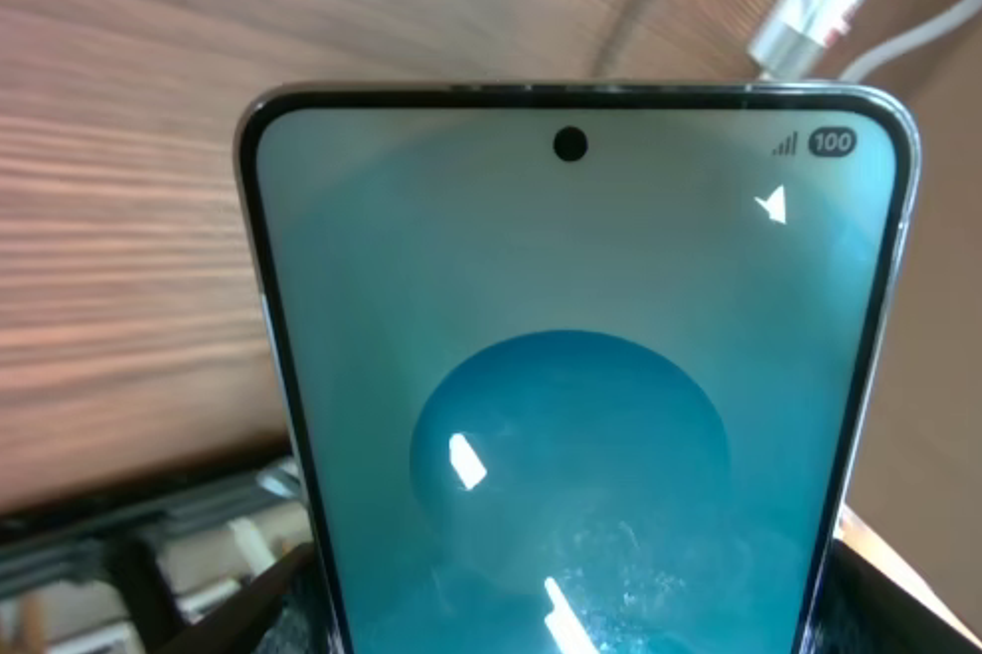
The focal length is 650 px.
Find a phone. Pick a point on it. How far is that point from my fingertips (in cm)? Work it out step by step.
Where the fingertips would meet: pixel (563, 577), depth ~ 9.5 cm
Phone: pixel (575, 265), depth ~ 7.2 cm
Forward = object depth - fingertip depth = 7.2 - 9.5 = -2.3 cm
Right of the fingertips ~ 0.2 cm
Down from the fingertips ~ -4.3 cm
Total distance = sqrt(forward**2 + right**2 + down**2) = sqrt((-2.3)**2 + 0.2**2 + (-4.3)**2) = 4.9 cm
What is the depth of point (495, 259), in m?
0.072
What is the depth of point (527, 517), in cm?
8.5
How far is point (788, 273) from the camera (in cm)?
7.2
